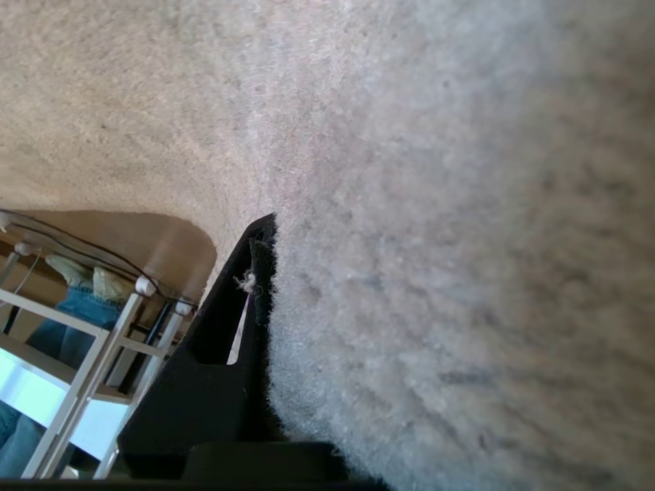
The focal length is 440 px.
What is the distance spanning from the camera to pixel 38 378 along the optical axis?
3.808 ft

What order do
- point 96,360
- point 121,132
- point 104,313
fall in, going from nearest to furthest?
point 121,132 → point 96,360 → point 104,313

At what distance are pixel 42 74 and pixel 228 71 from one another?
12.8 cm

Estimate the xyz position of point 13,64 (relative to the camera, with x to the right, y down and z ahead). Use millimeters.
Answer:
(-172, -100, 242)

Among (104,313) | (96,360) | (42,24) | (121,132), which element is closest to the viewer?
(42,24)

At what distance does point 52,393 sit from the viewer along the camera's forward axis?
1.140 metres

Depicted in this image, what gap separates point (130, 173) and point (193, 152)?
0.109m

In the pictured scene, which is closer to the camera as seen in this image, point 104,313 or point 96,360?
point 96,360

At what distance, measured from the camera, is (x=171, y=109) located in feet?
0.774

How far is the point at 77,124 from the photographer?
0.292 metres

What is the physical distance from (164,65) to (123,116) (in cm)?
7.7

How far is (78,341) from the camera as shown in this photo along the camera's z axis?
1.376 m

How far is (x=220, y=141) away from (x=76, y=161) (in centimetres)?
20.2

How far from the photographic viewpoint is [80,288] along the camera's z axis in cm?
154.8

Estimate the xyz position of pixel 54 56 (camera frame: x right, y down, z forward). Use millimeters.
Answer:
(-136, -94, 220)

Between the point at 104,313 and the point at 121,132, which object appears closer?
the point at 121,132

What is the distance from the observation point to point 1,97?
0.958ft

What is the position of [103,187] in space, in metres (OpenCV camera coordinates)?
(-0.213, -0.055, 0.419)

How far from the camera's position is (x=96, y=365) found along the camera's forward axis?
0.985 metres

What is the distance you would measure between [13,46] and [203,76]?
4.33 inches

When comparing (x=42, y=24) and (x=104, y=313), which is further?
(x=104, y=313)

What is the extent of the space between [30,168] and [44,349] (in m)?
1.124

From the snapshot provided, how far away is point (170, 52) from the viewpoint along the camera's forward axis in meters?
0.188
